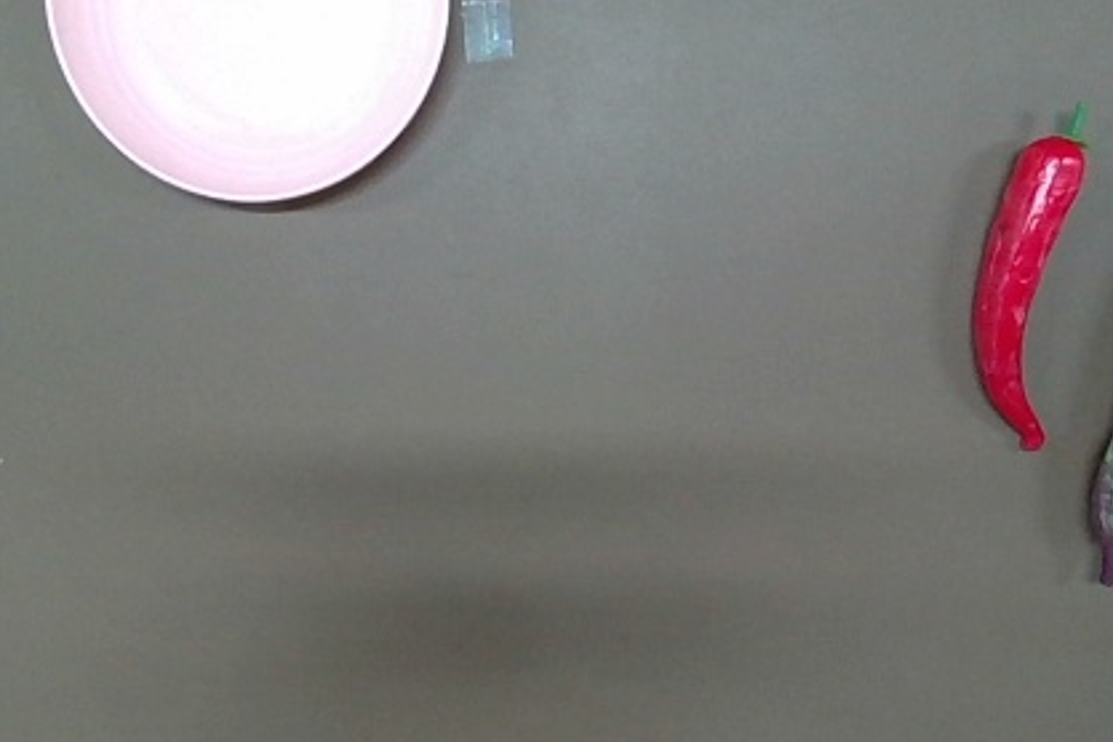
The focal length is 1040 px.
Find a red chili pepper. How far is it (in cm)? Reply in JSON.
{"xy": [1047, 172], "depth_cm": 49.8}
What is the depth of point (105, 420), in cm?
54.7
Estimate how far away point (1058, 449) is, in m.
0.548
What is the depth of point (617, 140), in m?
0.526
